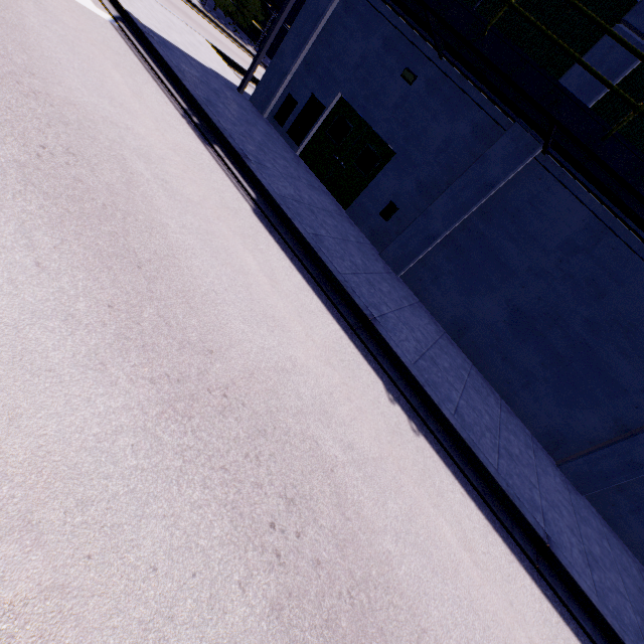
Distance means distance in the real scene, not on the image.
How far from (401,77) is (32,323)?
446 inches

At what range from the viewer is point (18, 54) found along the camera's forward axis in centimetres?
473

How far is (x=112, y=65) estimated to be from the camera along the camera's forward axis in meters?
6.66

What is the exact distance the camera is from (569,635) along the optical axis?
4.81 meters

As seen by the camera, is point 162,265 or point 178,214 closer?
point 162,265

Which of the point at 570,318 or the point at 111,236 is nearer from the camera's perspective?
the point at 111,236

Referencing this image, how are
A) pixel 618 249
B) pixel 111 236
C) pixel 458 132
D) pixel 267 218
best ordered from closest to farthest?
pixel 111 236
pixel 267 218
pixel 618 249
pixel 458 132

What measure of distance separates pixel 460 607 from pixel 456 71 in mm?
11809

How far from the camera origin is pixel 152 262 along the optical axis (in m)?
3.91

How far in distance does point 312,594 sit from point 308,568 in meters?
0.18

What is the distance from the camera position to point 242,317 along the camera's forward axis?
14.4 feet

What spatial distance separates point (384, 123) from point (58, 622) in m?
12.1

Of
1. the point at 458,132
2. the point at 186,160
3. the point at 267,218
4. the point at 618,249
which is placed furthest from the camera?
the point at 458,132

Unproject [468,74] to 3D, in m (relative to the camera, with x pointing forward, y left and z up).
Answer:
(8.69, -3.95, 6.66)

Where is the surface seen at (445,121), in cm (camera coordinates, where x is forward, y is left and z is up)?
(934, -358, 583)

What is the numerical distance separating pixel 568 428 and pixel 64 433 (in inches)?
438

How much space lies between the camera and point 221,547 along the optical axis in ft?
8.15

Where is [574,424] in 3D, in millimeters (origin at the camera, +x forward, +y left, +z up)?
(8852, -6929, -2808)

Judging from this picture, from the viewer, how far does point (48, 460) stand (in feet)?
6.99

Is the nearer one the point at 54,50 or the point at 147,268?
the point at 147,268

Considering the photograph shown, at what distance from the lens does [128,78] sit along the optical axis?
22.3 ft

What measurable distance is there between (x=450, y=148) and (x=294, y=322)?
781 cm

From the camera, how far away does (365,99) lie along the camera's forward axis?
34.0 ft
